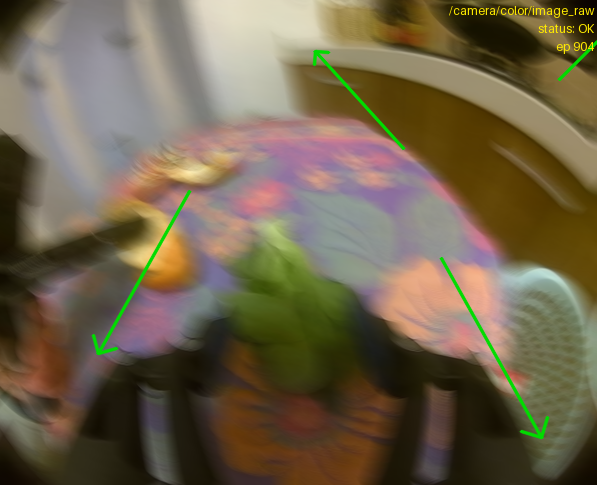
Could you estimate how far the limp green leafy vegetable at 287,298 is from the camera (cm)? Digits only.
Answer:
10.8
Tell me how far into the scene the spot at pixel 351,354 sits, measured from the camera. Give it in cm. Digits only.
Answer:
10.2
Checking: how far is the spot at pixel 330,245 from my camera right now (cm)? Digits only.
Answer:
15.8
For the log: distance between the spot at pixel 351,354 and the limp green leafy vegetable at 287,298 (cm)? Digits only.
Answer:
4.3
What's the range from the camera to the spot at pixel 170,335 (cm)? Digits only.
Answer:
13.1
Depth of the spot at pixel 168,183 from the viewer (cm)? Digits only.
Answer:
26.3
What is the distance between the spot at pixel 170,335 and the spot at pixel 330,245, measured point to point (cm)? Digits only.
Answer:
12.8
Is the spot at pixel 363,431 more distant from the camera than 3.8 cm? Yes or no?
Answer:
yes
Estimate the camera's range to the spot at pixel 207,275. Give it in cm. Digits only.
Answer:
15.8
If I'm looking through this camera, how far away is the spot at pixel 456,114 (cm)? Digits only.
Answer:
25.3
